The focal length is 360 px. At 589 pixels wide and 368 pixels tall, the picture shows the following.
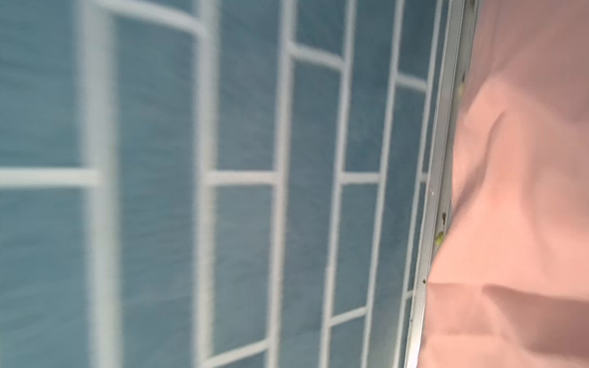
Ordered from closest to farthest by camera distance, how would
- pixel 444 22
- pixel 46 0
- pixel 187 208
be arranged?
pixel 46 0, pixel 187 208, pixel 444 22

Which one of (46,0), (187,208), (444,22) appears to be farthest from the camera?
(444,22)

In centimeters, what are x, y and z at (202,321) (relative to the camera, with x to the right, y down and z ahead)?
(-4.5, 6.6, 19.1)

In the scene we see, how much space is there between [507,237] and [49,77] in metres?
0.203

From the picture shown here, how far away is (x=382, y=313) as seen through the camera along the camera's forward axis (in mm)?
269

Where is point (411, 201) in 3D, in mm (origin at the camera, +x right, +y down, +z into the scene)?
(89, 13, 260)

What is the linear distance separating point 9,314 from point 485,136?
8.79 inches

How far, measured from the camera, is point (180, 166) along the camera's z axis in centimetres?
17.2

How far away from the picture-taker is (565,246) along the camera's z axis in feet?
0.465

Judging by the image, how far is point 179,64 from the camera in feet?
0.540

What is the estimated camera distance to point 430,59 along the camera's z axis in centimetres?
23.8

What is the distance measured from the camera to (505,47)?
0.573ft

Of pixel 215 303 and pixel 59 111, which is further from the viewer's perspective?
pixel 215 303

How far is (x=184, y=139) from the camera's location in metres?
0.171

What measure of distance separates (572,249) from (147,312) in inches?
7.58

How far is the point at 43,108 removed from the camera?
0.483ft

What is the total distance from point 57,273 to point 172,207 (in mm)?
47

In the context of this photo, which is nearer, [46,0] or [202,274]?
[46,0]

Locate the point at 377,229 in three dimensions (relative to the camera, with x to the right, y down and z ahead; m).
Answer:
(0.060, 0.031, 0.248)

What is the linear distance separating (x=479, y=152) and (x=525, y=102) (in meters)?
0.035

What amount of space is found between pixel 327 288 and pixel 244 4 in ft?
0.518

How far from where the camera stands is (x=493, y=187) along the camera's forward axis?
17.4 centimetres

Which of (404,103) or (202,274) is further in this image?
(404,103)
